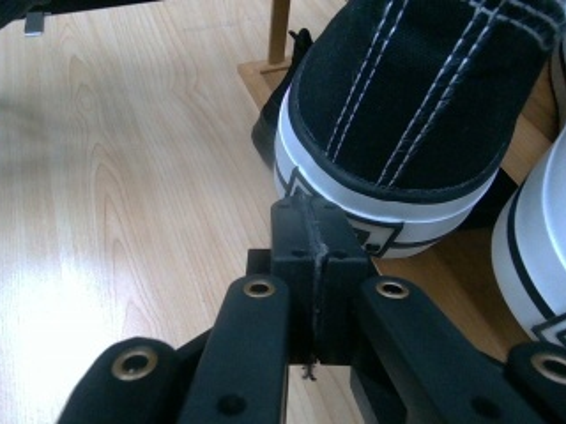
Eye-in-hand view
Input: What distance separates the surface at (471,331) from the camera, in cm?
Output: 31.4 cm
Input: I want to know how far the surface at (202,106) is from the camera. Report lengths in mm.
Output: 426 mm
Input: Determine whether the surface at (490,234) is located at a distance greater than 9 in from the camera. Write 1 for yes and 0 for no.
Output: 1
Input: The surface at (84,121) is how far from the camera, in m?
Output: 0.396 m
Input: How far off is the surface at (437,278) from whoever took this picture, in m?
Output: 0.338 m
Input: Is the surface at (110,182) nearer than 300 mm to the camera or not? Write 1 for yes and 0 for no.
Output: 0
